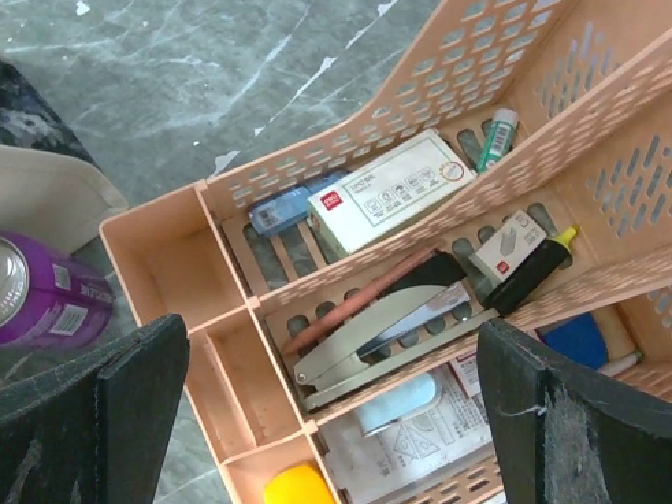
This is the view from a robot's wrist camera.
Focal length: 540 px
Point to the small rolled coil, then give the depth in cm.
I don't see a small rolled coil.

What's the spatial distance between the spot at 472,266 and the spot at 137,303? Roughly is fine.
I get 24 cm.

